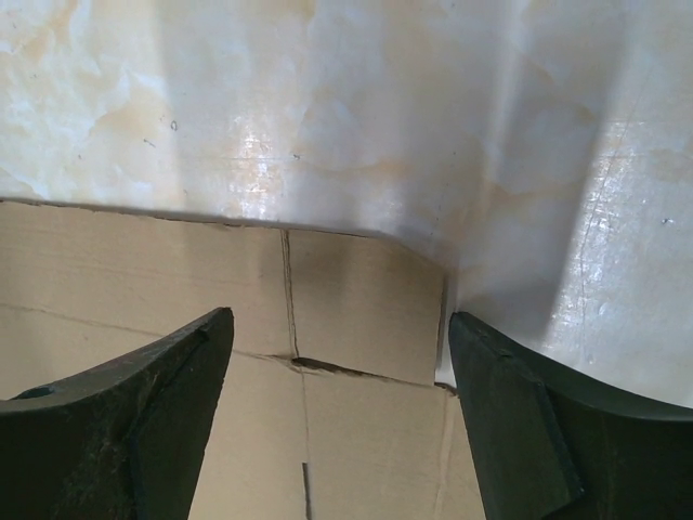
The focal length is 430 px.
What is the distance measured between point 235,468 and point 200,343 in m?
0.147

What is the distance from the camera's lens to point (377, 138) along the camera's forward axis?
0.133 metres

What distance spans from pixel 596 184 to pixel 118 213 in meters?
0.179

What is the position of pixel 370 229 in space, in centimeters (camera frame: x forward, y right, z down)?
(14.7, 0.8, -1.2)

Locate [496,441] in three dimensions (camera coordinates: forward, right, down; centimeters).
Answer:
(10.2, 3.6, 4.3)

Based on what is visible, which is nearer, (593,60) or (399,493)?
(593,60)

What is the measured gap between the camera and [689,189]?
11.3 cm

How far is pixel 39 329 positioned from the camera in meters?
0.234

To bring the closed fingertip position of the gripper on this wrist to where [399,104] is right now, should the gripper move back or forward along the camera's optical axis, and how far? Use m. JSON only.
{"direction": "back", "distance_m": 0.022}

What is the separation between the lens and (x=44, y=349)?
241 mm

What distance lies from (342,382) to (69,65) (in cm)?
16.3

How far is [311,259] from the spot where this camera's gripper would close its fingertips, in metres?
0.026

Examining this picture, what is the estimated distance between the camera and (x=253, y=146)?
148 mm

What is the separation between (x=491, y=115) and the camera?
0.121 meters

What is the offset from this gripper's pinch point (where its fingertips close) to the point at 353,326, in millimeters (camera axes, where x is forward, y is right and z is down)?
(18, 6, 5)

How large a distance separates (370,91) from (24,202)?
0.566 feet

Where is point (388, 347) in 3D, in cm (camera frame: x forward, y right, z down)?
(16.5, 1.6, 3.3)

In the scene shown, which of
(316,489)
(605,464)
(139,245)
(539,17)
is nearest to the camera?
(605,464)

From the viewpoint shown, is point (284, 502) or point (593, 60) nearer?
point (593, 60)

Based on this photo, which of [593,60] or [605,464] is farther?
[593,60]

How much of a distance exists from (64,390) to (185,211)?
0.101m

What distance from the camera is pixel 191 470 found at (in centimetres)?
11.0

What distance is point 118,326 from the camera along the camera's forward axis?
0.211 metres

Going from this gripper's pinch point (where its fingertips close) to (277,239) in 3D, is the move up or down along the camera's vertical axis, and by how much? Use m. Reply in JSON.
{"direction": "up", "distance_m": 0.029}

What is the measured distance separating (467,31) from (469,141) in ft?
0.096

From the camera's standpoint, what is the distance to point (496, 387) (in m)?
0.102

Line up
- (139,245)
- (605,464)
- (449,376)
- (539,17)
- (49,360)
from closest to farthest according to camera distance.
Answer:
(605,464) < (539,17) < (449,376) < (139,245) < (49,360)
